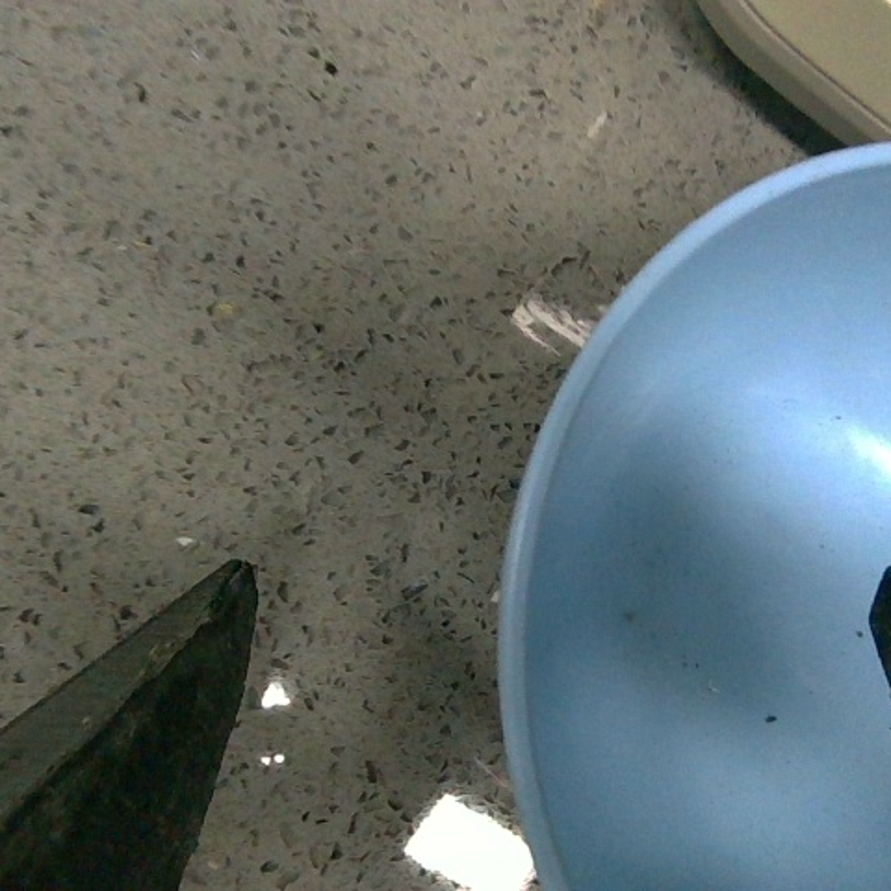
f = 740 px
Distance and direction, both horizontal and vertical, from the gripper's aim to the blue bowl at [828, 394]? Don't use digits.

Right: fifty-four millimetres / up: seven millimetres.

